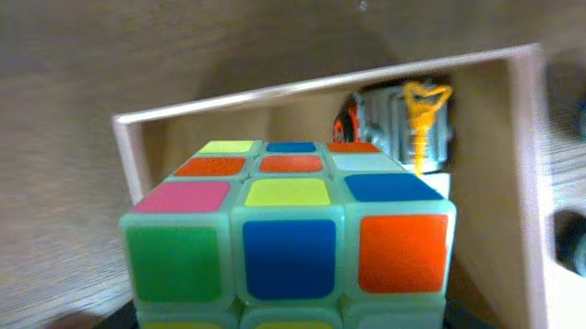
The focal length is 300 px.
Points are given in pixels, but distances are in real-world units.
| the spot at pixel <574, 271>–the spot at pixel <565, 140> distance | 0.118 metres. |
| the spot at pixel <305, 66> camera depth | 0.236 metres. |
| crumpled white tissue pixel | Not in frame. |
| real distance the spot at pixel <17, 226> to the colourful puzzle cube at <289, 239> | 0.272 metres. |
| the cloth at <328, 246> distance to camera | Not found. |
